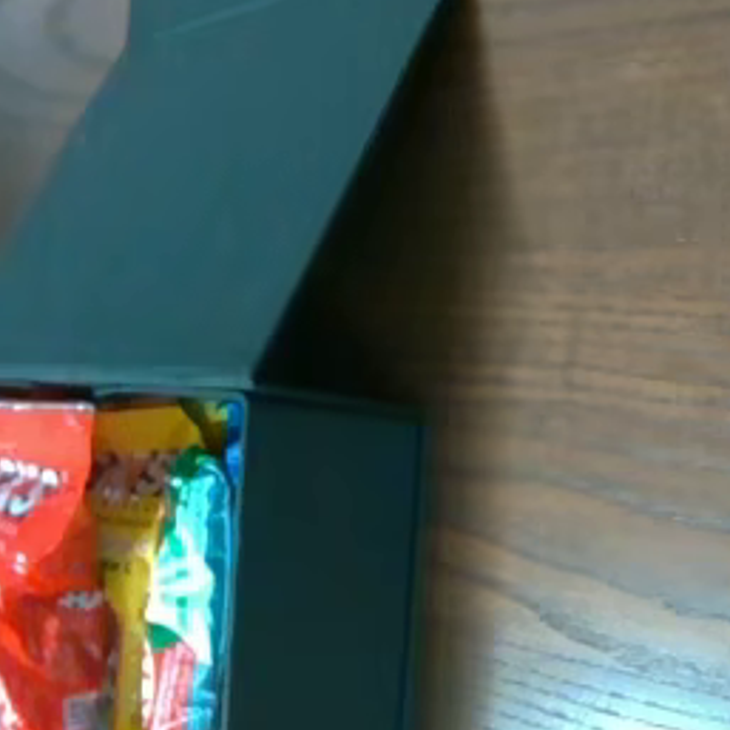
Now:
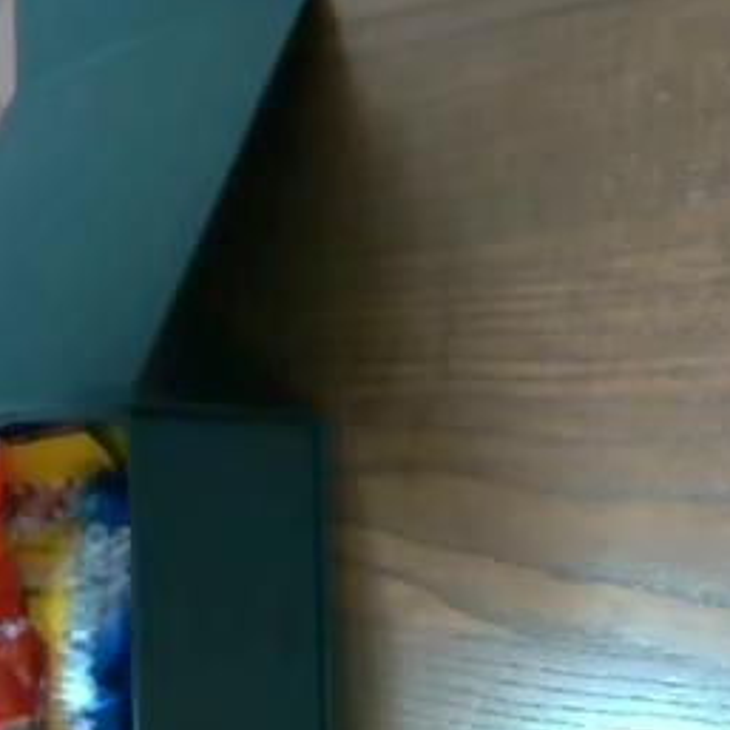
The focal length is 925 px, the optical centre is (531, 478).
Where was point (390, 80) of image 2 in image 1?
[535, 71]
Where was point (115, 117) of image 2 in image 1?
[236, 83]
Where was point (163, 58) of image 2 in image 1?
[290, 25]
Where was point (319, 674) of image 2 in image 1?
[401, 679]
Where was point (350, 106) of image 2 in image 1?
[489, 93]
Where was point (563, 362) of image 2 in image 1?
[700, 384]
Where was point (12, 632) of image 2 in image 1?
[87, 604]
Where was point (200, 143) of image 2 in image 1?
[332, 119]
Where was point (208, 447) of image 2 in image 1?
[319, 438]
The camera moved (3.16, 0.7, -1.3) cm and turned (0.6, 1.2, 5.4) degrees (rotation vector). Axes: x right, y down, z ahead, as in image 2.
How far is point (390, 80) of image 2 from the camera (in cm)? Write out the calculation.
Match in image 1: (535, 71)
Lens distortion: small
Corrected for the turn = (535, 71) rotated by (-0.6, -1.2, -5.4) degrees = (478, 85)
Shift in x = 478 - 390 = 88 px
Pixels from centre = 478 - 531 = -53 px
Depth = (focal length * move right - pixels from centre * move ahead) / shift = (925 * 3.16 - (-53) * (-1.3)) / 88 = (2923 - 68.9) / 88 = 2854.1 / 88 = 32.4 cm
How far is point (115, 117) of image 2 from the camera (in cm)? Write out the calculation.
Match in image 1: (236, 83)
Lens distortion: small
Corrected for the turn = (236, 83) rotated by (-0.6, -1.2, -5.4) degrees = (180, 122)
Shift in x = 180 - 115 = 65 px
Pixels from centre = 180 - 531 = -351 px
Depth = (focal length * move right - pixels from centre * move ahead) / shift = (925 * 3.16 - (-351) * (-1.3)) / 65 = (2923 - 456.3) / 65 = 2466.7 / 65 = 37.9 cm
